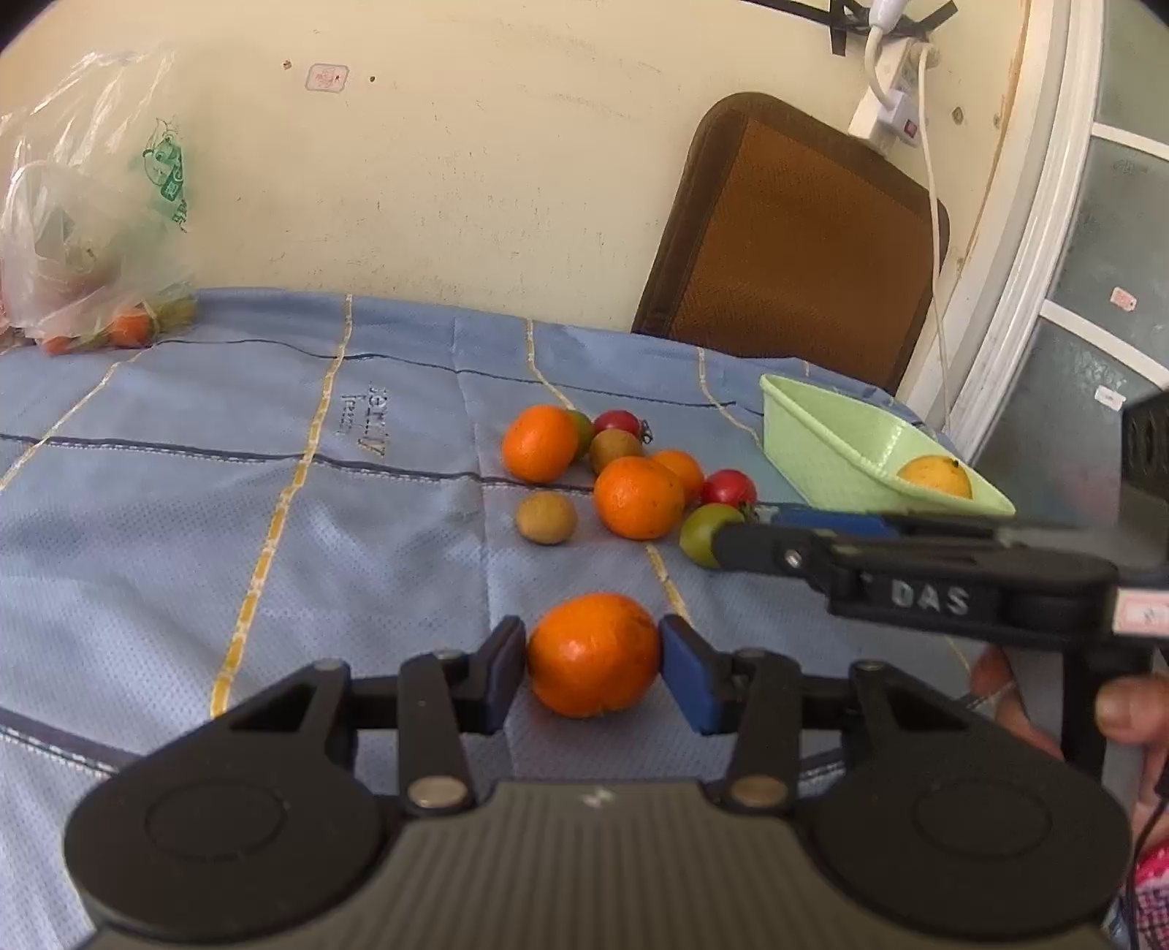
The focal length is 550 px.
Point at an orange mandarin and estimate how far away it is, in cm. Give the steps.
Pixel: (593, 655)
Edges: (528, 661), (659, 648)
Apparent size = sqrt((659 - 528)^2 + (661 - 648)^2) = 132 px
True size: about 3.4 cm
Distance = focal length * true size / apparent size = 550 * 3.4 / 132 = 14.2 cm
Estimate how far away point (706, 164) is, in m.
0.401
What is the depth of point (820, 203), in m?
0.446
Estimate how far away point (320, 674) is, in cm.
8.6
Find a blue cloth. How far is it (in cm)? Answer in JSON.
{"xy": [219, 476], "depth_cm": 19.1}
